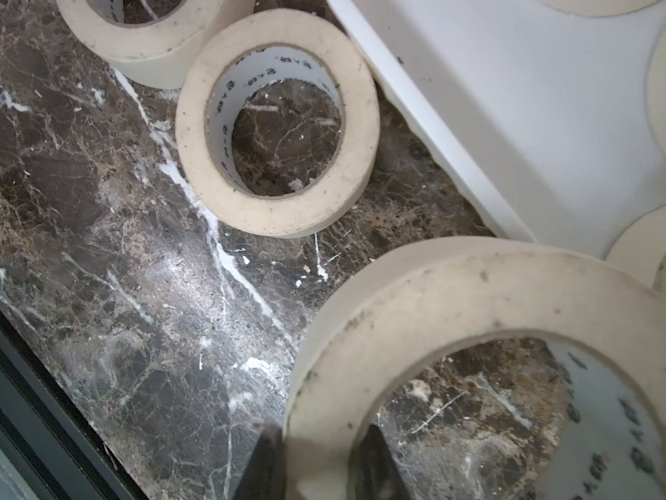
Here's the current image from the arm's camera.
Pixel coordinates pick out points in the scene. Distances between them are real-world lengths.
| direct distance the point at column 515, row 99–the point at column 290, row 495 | 22.3 cm |
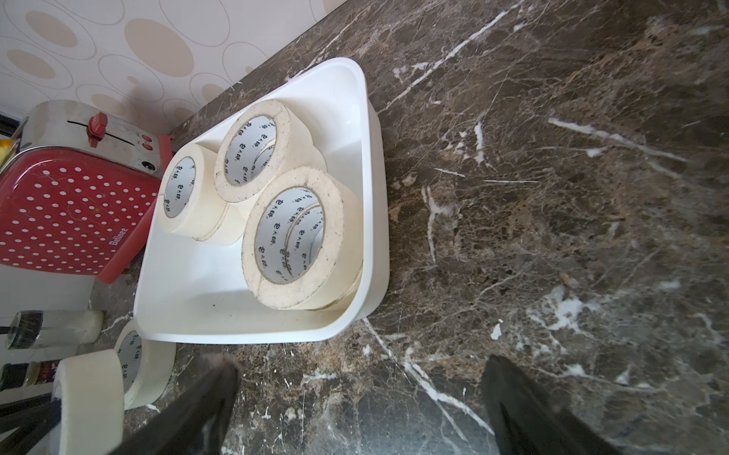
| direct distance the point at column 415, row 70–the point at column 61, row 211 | 55.7 cm |
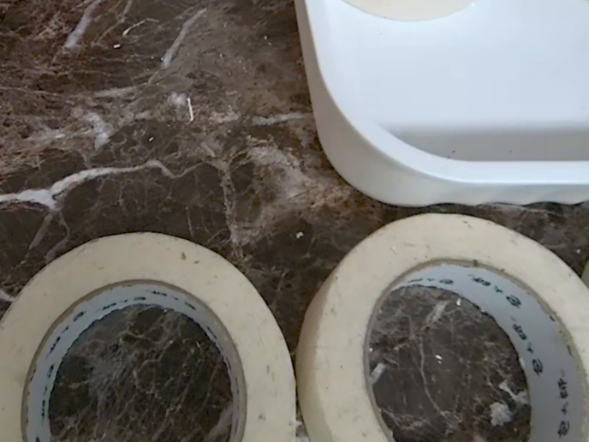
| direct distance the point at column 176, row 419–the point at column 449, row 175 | 13.9 cm |
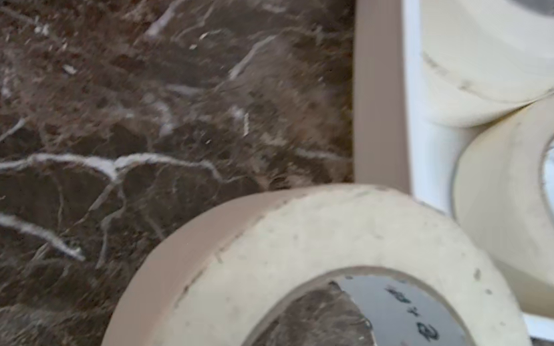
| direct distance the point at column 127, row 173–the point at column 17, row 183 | 5.7 cm |
